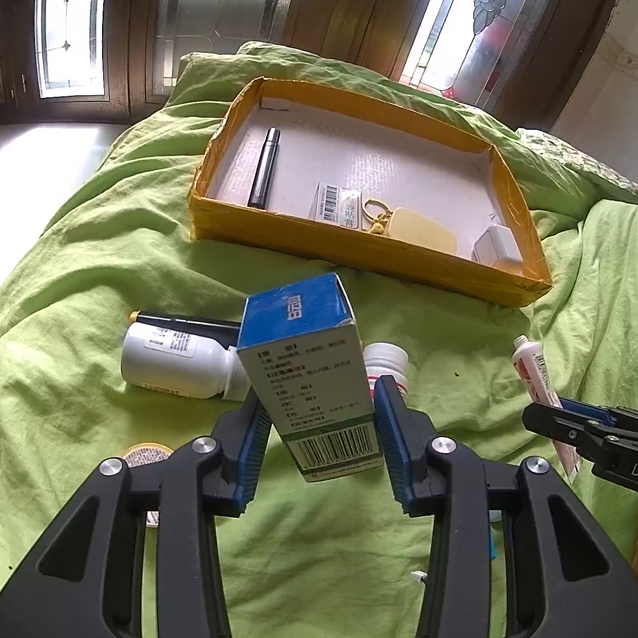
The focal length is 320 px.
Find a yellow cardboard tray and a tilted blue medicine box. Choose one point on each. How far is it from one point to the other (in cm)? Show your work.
Yellow cardboard tray: pixel (355, 251), depth ≈ 22.1 cm
Tilted blue medicine box: pixel (311, 371), depth ≈ 8.7 cm
Offset across the image ≈ 5.9 cm
Depth offset = 22.1 − 8.7 = 13.4 cm
Distance = √(offset across the image² + depth offset²) = √(5.9² + 13.4²) = 14.6 cm
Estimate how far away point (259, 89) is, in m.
0.30
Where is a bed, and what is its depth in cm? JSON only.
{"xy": [52, 282], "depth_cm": 15.7}
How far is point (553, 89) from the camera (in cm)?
71.0
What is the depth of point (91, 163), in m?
0.88
